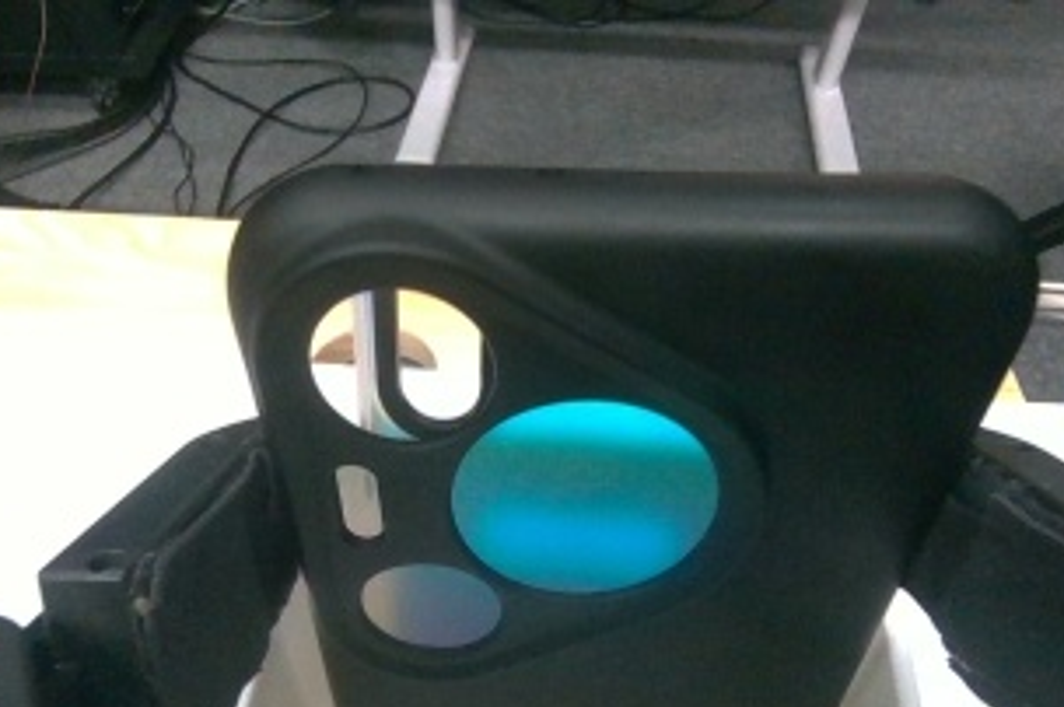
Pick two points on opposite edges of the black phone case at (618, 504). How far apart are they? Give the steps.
Real span ≈ 6.9 cm
Endpoints: (288, 504), (936, 504)
Span in the image = 936 - 288 = 648 px
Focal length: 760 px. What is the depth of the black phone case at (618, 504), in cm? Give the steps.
Distance from the camera = focal length × real span / span in the image = 760 × 6.9 / 648 = 8.1 cm
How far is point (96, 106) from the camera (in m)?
1.41
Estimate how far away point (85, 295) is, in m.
0.31
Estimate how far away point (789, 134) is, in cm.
147.6
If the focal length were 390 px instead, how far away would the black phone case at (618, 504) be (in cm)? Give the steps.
Distance from the camera = focal length × real span / span in the image = 390 × 6.9 / 648 = 4.2 cm
